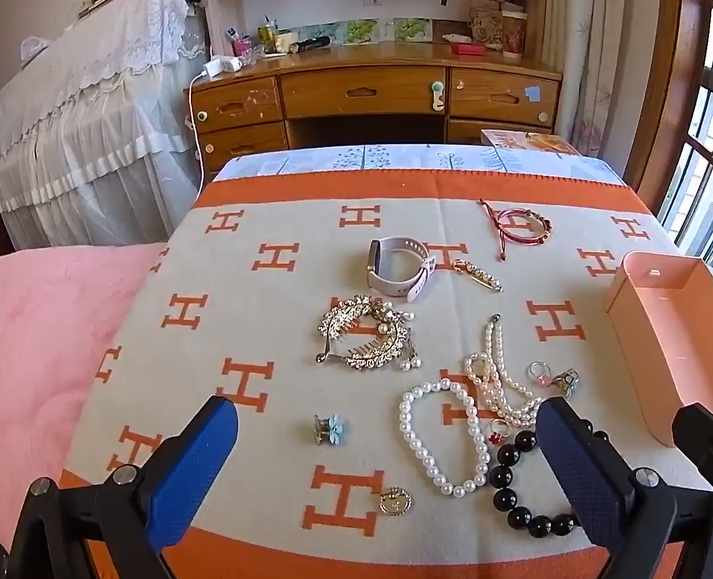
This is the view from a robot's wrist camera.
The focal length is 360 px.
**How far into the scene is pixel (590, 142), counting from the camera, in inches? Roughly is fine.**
33 inches

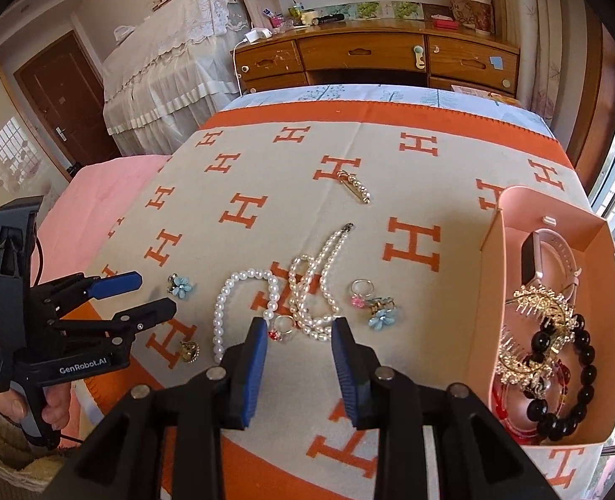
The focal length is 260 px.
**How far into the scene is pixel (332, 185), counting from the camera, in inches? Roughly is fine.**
10 inches

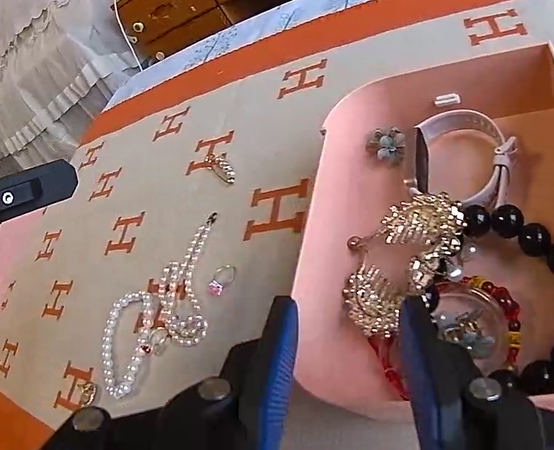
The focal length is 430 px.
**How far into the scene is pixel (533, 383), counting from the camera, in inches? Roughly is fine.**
5 inches

